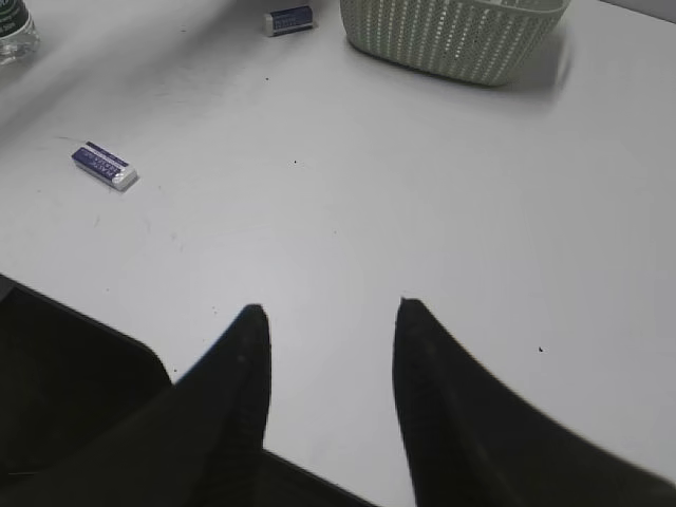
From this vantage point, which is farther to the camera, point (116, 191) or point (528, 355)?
point (116, 191)

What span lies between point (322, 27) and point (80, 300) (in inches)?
13.87

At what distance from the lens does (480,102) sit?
19.31 inches

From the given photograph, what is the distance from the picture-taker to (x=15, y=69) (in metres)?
0.474

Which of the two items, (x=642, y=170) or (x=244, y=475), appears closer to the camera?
(x=244, y=475)

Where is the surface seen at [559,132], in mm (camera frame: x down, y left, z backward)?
(-92, -200, -475)

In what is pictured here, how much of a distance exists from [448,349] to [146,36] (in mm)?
511

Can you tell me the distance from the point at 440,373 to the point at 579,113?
18.65 inches

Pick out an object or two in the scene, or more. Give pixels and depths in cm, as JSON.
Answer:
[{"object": "bench", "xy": [423, 211], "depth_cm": 41.6}]

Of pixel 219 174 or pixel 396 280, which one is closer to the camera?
pixel 396 280

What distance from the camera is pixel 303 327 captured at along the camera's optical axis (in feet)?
1.169

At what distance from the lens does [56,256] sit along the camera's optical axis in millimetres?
375

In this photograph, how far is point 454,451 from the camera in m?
0.074

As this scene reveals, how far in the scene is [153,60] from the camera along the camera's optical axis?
19.38 inches

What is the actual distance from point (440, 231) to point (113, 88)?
0.318 meters

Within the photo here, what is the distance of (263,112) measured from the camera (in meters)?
0.466

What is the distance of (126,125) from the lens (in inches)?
17.59

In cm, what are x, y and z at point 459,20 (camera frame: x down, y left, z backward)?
(-18.0, -10.1, -44.1)
